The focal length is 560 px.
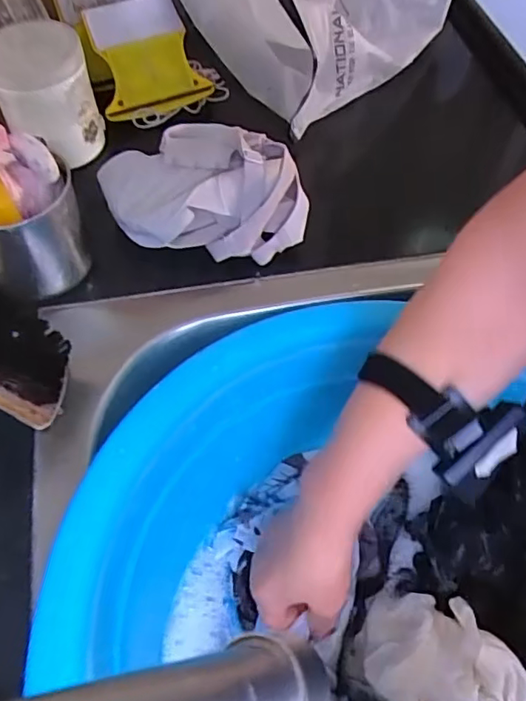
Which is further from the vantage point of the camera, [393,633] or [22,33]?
[22,33]

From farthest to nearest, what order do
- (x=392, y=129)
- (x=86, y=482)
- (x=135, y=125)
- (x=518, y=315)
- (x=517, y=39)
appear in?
1. (x=517, y=39)
2. (x=392, y=129)
3. (x=135, y=125)
4. (x=86, y=482)
5. (x=518, y=315)

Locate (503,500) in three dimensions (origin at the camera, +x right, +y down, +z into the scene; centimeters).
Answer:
(17.4, 10.8, 40.7)

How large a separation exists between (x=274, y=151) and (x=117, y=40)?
243 millimetres

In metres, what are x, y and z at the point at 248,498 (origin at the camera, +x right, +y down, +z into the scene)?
(-0.013, 0.134, 0.510)

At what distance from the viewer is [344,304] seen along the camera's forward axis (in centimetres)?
44.5

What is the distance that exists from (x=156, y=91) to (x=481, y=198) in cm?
69.5

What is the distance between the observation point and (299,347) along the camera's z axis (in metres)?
0.437

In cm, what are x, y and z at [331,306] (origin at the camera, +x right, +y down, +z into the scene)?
(5.5, -3.5, 44.4)

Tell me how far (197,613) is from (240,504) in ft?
0.309

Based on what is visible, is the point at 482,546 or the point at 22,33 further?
the point at 22,33

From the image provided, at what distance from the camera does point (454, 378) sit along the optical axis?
1.082ft

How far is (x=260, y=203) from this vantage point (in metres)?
0.442

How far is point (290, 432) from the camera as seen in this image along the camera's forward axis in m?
0.498

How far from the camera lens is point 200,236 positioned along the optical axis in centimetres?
45.7

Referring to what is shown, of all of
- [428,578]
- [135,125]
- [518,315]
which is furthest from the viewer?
[135,125]

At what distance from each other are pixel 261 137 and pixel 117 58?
19.9 cm

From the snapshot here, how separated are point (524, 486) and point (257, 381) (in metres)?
0.209

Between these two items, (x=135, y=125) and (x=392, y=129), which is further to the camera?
(x=392, y=129)

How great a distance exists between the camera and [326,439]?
0.522 m

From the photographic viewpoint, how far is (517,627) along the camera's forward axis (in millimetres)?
408

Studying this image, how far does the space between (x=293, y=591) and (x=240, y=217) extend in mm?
286

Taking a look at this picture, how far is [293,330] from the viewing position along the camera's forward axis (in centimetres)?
43.2
